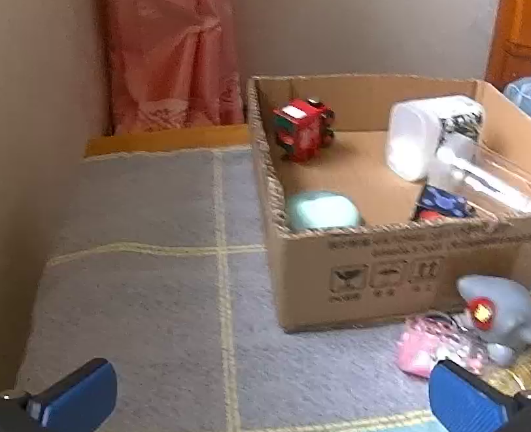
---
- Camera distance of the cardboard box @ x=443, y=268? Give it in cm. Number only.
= 27.5
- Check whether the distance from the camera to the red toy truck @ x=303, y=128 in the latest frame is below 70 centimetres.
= yes
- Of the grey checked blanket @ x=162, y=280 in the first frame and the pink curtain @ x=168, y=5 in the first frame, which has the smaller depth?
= grey checked blanket
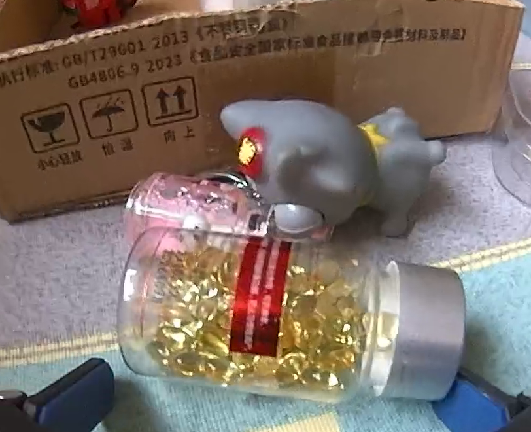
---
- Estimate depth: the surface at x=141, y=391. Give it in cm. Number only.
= 14.5
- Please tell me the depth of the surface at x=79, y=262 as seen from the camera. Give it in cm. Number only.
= 18.3
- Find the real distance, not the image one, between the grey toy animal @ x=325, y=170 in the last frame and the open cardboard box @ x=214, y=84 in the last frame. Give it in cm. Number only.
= 6.1
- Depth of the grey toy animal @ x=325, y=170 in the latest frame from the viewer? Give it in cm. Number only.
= 14.8
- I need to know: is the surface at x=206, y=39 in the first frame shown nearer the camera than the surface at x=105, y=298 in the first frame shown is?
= no
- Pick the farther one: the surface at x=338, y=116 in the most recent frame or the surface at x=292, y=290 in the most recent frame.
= surface at x=338, y=116 in the most recent frame
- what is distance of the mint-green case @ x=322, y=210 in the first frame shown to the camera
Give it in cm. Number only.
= 32.8
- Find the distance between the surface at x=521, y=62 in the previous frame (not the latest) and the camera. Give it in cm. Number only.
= 103.9
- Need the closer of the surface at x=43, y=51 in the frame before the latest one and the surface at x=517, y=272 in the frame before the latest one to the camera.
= surface at x=517, y=272 in the frame before the latest one
